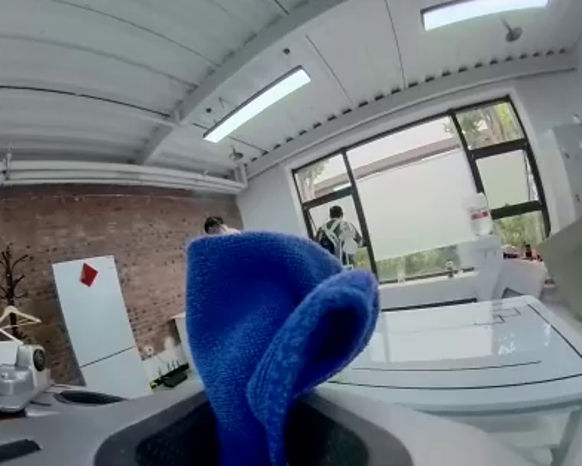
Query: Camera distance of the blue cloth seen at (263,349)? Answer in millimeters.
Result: About 62 mm
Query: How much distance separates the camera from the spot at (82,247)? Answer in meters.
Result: About 1.817 m
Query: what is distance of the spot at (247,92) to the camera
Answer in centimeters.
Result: About 227.1 cm
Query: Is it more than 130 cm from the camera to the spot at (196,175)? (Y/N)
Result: Y
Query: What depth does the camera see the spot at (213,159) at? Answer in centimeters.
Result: About 345.8 cm
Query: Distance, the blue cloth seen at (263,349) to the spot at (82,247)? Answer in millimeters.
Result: About 2823 mm
